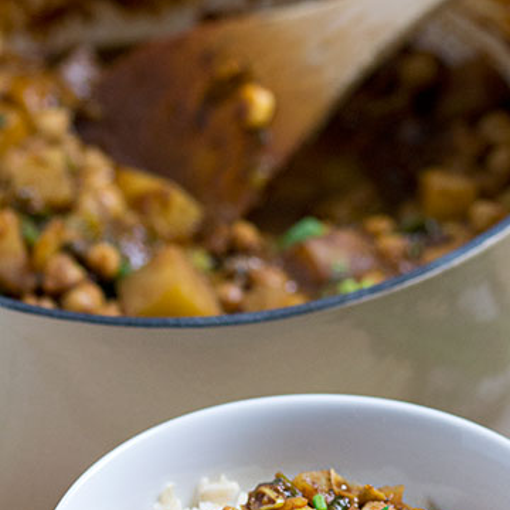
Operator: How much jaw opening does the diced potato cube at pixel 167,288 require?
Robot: approximately 33 millimeters
